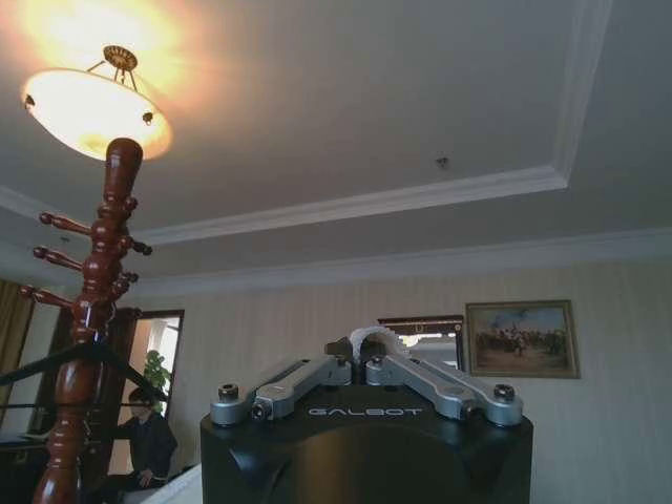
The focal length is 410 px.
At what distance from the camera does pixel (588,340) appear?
3.15 metres

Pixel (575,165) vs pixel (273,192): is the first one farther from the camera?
no

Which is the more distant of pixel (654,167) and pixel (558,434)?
pixel (558,434)

